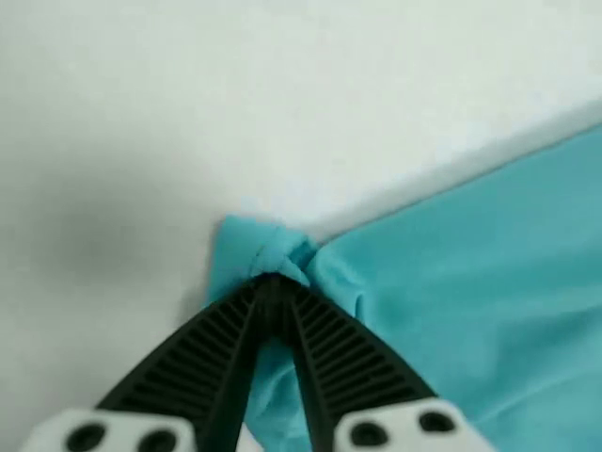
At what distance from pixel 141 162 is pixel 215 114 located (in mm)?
26

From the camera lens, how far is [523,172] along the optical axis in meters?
0.12

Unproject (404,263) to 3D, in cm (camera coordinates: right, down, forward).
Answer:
(3.1, 1.1, 12.6)

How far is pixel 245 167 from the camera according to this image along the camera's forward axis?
0.12m

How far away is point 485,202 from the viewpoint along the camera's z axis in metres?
0.12

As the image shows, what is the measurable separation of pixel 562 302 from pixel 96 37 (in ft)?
0.49

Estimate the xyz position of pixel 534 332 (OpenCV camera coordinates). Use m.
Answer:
(0.074, 0.034, 0.135)

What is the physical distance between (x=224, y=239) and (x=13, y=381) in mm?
103

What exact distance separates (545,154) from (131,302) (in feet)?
0.44

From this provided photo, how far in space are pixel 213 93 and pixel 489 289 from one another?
0.10 metres

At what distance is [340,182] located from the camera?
0.13m

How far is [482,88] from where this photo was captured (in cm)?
11.5

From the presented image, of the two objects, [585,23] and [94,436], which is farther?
[585,23]

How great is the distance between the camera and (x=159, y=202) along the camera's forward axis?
127 mm

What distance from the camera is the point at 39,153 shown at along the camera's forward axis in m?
0.12

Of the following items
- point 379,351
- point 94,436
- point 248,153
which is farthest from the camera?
point 248,153

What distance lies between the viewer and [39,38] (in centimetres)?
10.6

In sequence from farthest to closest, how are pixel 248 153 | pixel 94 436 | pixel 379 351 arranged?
1. pixel 248 153
2. pixel 379 351
3. pixel 94 436

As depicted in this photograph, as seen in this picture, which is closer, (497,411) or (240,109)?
(240,109)

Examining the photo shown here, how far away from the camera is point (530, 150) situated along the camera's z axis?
0.404 feet

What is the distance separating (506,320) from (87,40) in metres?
0.14

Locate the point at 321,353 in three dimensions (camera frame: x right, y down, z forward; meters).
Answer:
(0.005, 0.029, 0.097)

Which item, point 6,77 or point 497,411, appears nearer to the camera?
point 6,77
